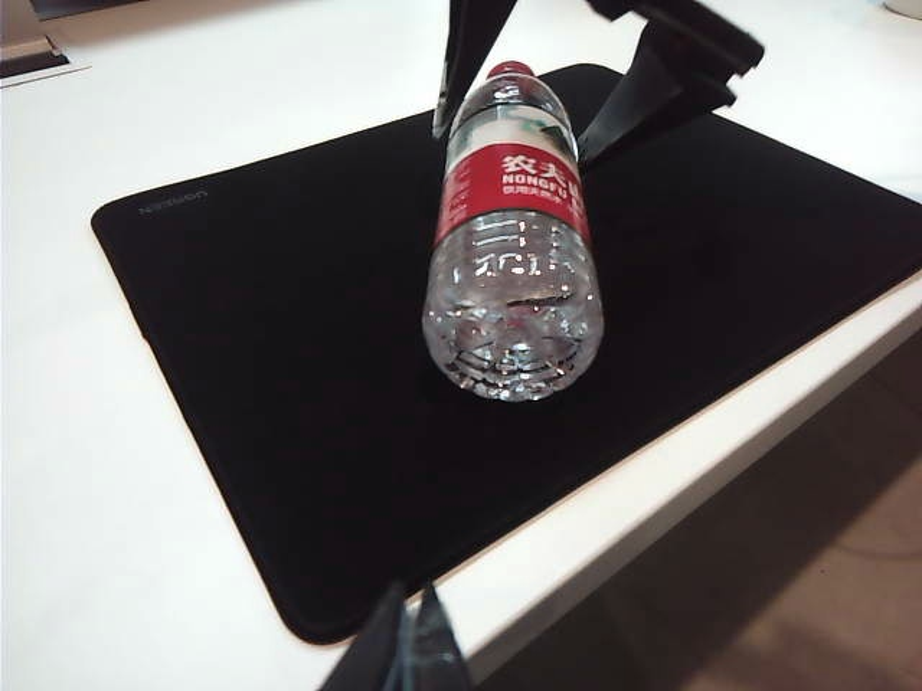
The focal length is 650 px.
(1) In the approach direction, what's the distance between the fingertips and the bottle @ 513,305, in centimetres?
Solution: About 13.3 cm.
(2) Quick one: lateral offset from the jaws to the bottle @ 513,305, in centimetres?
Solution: Right: 2.1 cm.
